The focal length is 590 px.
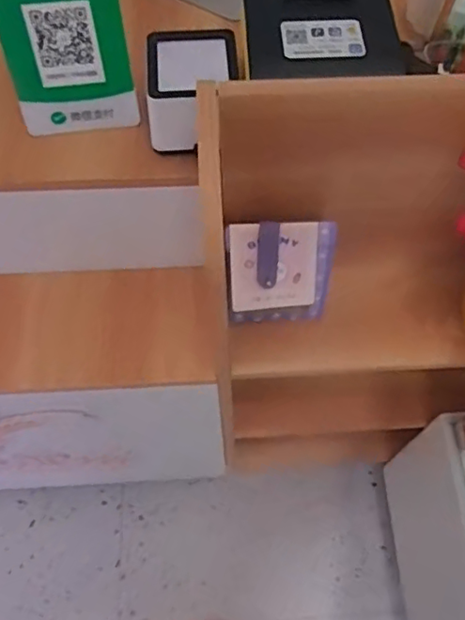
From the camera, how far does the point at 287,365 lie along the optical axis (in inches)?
27.91

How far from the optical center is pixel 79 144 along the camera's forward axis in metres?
0.62

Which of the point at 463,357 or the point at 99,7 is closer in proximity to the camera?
the point at 99,7

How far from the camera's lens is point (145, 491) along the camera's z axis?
1321 mm

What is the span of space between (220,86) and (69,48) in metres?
0.19

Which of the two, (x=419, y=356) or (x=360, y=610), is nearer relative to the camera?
(x=419, y=356)

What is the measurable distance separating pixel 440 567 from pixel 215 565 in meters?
0.46

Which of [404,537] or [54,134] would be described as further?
[404,537]

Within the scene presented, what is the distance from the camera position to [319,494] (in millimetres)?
1292

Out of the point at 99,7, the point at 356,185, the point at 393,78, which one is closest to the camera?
the point at 393,78

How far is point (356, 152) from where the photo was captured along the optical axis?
1.902 feet

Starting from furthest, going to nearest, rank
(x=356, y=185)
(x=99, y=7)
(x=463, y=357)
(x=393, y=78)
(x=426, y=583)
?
(x=426, y=583) → (x=463, y=357) → (x=356, y=185) → (x=99, y=7) → (x=393, y=78)

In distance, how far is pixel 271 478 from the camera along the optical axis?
1.31 meters

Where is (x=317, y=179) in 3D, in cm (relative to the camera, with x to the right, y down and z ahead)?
(8.8, -13.4, 60.6)

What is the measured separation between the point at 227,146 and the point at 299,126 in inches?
2.68

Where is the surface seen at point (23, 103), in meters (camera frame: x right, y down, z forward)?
(-0.206, -0.205, 0.594)

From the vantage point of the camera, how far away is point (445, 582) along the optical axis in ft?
3.71

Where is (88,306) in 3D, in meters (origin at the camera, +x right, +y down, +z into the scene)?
(-0.177, -0.004, 0.743)

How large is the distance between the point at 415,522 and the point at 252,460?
0.36 metres

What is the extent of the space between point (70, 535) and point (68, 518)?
0.123 feet

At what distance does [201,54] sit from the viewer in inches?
23.24

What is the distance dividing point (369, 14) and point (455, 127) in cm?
12.9

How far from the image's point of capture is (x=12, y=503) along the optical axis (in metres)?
1.32
